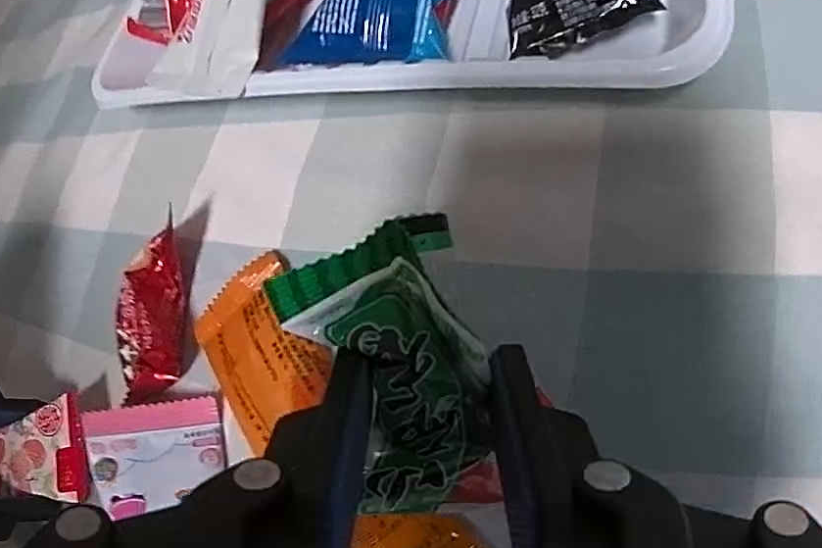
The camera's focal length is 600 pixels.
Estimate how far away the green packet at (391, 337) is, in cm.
12.1
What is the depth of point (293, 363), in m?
0.169
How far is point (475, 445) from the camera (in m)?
0.112
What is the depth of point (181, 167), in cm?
24.4
